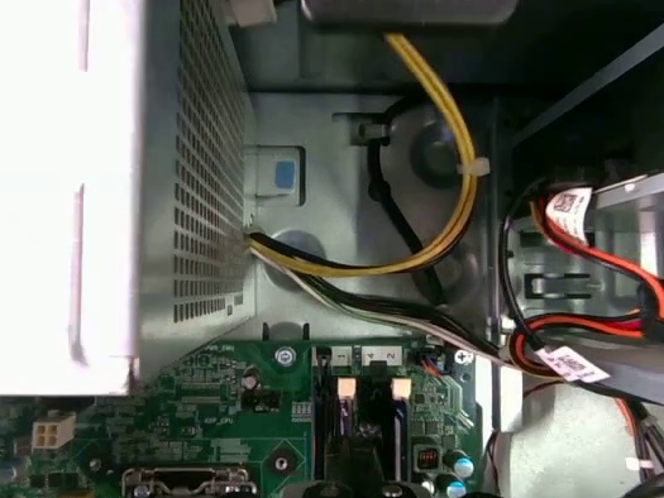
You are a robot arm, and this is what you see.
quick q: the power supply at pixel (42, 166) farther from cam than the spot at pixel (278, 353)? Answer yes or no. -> No
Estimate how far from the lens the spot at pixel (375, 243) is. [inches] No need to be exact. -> Estimated at 9 in.
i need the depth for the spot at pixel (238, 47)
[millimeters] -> That's 178 mm.
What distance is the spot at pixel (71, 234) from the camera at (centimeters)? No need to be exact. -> Looks like 7 cm.
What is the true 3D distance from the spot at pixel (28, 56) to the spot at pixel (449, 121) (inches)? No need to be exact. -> About 4 in, straight-line.
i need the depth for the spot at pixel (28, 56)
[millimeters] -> Its depth is about 66 mm.
